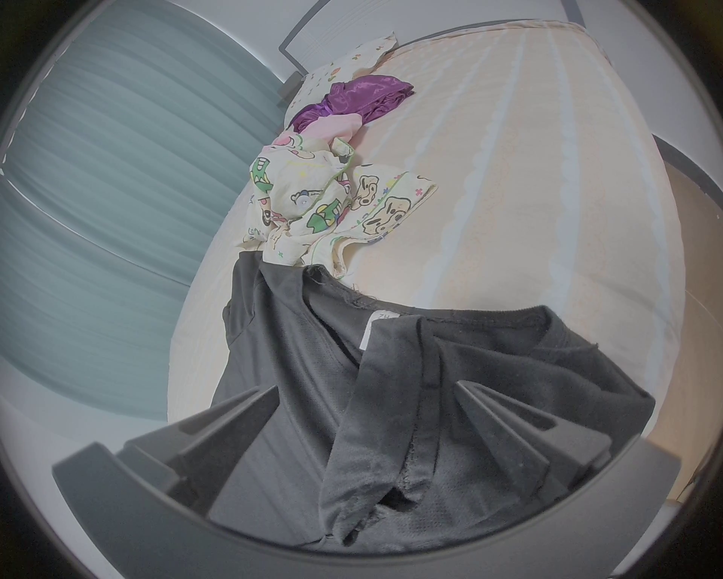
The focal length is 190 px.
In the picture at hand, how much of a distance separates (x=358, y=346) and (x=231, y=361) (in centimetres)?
23.5

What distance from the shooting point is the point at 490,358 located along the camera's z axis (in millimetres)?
84

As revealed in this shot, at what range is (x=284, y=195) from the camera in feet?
0.570

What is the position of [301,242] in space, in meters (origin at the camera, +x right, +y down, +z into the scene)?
(-0.064, -0.050, 0.201)

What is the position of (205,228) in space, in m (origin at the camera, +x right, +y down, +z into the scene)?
(-1.103, -0.429, 1.122)

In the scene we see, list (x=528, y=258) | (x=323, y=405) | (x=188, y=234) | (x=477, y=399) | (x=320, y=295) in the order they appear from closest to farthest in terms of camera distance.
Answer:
1. (x=477, y=399)
2. (x=528, y=258)
3. (x=323, y=405)
4. (x=320, y=295)
5. (x=188, y=234)

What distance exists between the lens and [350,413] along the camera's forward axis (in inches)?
4.56

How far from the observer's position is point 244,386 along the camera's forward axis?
0.213m

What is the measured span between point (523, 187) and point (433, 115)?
0.187 m

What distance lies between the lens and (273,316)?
0.213 meters

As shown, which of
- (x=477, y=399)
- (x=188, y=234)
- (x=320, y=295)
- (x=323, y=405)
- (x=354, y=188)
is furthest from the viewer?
(x=188, y=234)

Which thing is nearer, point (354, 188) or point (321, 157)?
point (321, 157)

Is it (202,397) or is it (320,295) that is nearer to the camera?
(320,295)

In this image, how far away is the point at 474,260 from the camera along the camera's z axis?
0.118 m

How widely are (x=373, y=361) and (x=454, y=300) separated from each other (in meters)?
0.065

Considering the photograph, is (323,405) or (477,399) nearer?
(477,399)

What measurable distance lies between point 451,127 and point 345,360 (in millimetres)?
270

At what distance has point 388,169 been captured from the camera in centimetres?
19.6

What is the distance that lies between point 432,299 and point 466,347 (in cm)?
4.1

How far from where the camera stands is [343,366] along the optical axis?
0.452ft

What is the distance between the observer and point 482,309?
105 millimetres

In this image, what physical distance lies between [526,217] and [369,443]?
0.583ft

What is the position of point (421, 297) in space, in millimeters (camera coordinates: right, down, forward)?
(42, 5, 132)
